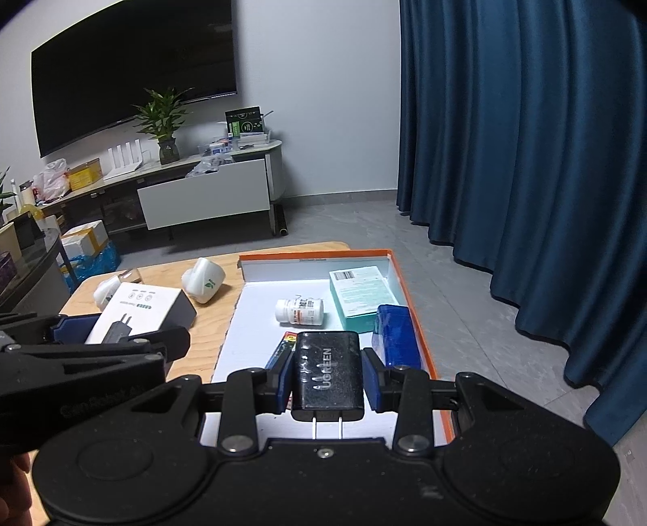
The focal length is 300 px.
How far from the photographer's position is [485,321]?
85.9cm

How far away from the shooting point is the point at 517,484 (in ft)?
0.122

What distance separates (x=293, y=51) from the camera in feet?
3.832

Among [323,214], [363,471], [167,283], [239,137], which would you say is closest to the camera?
[363,471]

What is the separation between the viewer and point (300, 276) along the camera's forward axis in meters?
0.428

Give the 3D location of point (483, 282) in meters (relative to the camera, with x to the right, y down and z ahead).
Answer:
(0.589, -0.008, 1.024)

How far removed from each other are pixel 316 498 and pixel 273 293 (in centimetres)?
37.9

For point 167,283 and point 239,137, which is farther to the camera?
point 239,137

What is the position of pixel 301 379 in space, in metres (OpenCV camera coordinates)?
(-0.010, 0.039, 0.119)

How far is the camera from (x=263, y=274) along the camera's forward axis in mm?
429

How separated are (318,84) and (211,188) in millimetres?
782

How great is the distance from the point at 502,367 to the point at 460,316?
0.763ft

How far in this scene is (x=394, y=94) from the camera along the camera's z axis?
1.355 m

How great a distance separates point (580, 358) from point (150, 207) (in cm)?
161.0

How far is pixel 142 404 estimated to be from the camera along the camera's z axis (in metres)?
0.070

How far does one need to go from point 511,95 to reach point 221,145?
46.33 inches

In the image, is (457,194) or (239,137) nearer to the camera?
(457,194)

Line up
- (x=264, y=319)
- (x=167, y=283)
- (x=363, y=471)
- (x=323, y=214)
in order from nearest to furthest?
(x=363, y=471) → (x=264, y=319) → (x=167, y=283) → (x=323, y=214)

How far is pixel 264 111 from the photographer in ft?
4.421

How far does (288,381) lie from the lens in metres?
0.111

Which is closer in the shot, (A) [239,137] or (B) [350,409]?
(B) [350,409]

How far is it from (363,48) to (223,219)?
1.202m

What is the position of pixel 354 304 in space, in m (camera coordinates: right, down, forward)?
(0.032, 0.022, 0.338)
